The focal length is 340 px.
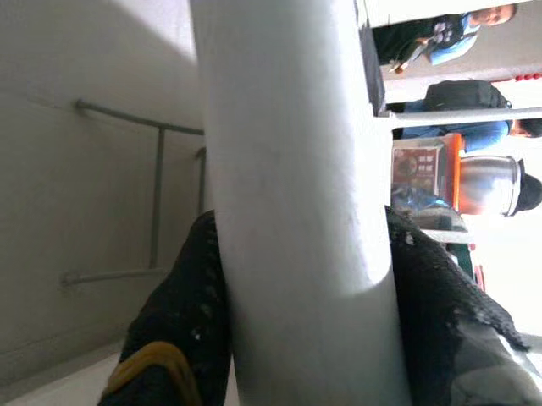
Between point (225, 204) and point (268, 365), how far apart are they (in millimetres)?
30

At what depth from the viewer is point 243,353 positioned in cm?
6.6

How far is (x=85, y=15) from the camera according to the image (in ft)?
2.977

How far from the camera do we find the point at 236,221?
6.2 centimetres

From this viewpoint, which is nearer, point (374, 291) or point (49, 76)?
point (374, 291)

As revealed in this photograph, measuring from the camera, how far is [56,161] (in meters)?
0.859

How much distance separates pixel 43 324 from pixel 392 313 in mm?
1010

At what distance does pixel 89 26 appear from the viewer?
3.005 feet

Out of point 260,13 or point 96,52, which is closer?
point 260,13

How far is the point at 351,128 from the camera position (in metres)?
0.061

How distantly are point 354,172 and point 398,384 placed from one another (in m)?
0.038

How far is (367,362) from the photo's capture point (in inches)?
2.37

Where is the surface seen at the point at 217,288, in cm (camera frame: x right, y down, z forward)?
(-1.1, 1.7, 6.6)

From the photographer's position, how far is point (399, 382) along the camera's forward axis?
0.062 m

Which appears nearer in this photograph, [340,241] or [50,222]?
[340,241]

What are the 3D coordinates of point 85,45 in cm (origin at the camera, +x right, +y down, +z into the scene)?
(-49.4, -41.3, 90.9)

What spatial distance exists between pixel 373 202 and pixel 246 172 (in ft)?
0.077

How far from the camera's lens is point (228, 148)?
6.2 cm

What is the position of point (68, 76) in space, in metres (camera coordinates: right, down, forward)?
(-0.523, -0.320, 0.880)

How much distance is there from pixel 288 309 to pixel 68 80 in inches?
40.46

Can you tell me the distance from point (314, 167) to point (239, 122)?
0.015m
